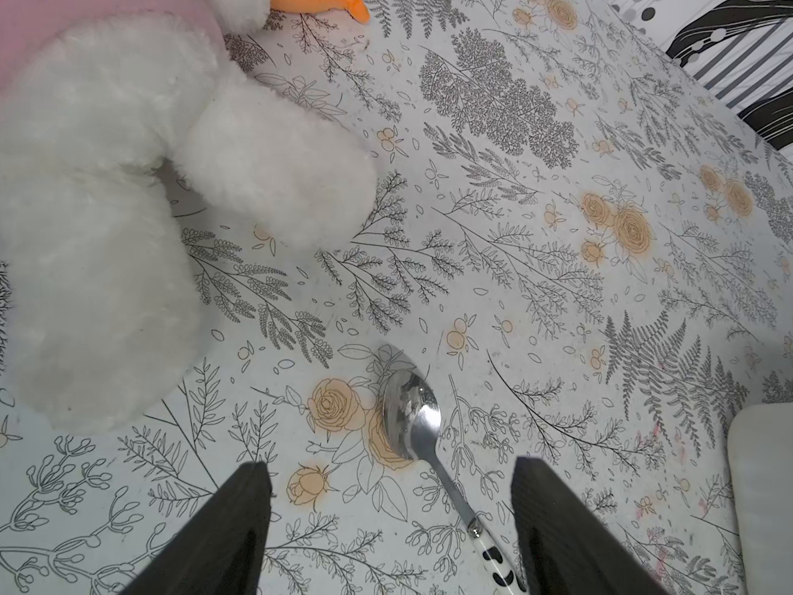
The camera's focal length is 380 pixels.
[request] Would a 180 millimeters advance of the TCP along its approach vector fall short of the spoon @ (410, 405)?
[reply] no
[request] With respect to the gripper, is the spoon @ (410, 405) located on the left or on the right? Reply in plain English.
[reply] For alignment with the spoon @ (410, 405), the direction of travel is right.
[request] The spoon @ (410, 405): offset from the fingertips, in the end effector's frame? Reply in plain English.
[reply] Measured from the fingertips in the end effector's frame, the spoon @ (410, 405) lies 14 millimeters to the right, 73 millimeters down and 91 millimeters forward.
